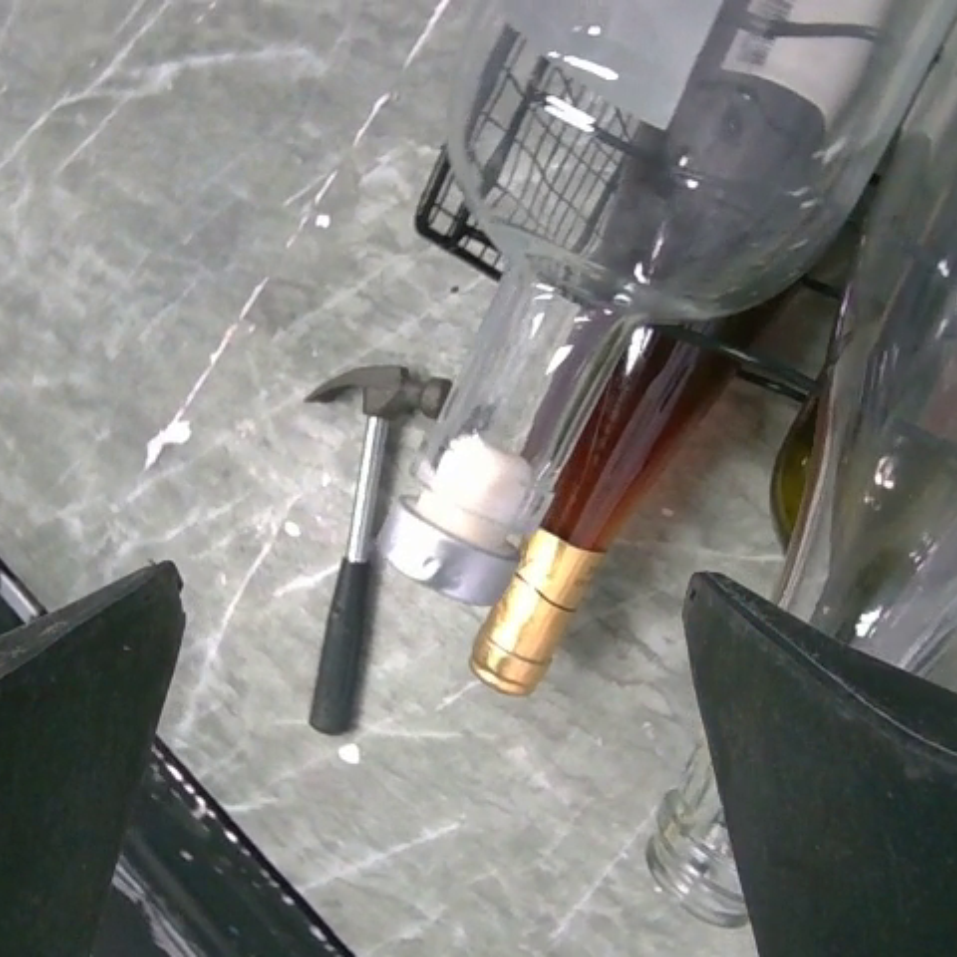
The wine bottle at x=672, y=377 sits, compared with the silver cap at x=437, y=559, to the right in the photo.
Pushing the wine bottle to the silver cap at x=437, y=559 moves it, in depth from the camera, closer
In image terms, the vertical direction the wine bottle must move to reach the silver cap at x=437, y=559 is down.
